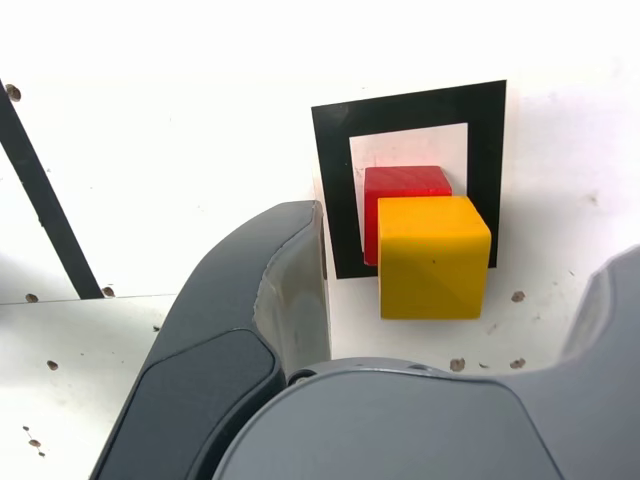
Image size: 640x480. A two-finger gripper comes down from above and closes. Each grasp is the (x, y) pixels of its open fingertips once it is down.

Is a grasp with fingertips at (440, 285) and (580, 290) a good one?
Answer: No

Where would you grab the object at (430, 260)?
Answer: [[353, 242], [495, 241]]

